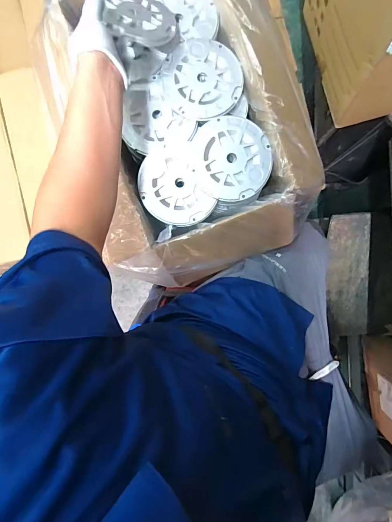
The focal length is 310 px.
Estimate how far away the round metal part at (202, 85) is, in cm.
51.7
